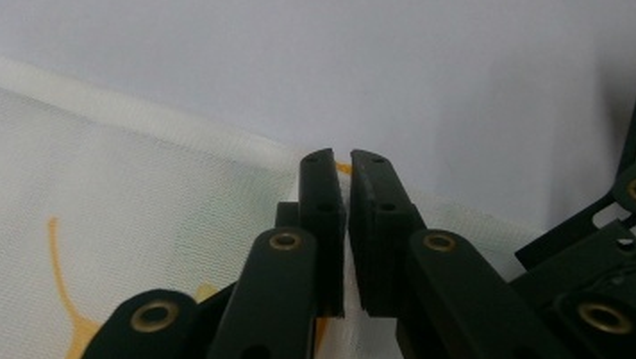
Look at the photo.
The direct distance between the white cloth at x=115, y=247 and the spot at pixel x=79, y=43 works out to 7.1 cm.
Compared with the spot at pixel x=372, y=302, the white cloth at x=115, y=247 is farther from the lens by 3.3 cm.
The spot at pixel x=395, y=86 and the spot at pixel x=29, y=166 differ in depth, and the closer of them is the spot at pixel x=29, y=166.
